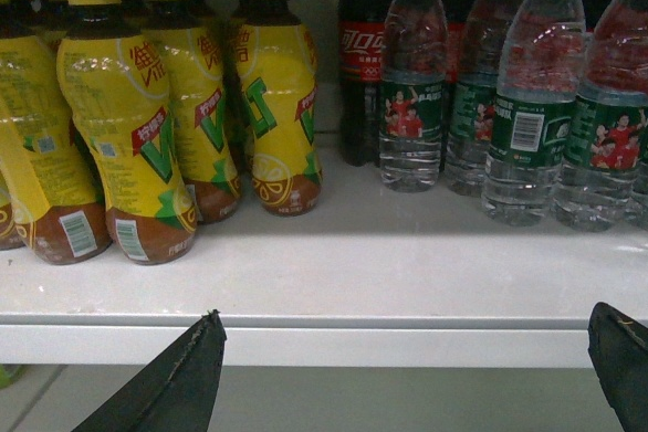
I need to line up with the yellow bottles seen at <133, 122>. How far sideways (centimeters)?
Should be 16.2 cm to the left.
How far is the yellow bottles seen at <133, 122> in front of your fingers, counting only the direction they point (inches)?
The yellow bottles seen at <133, 122>: 8.7 in.
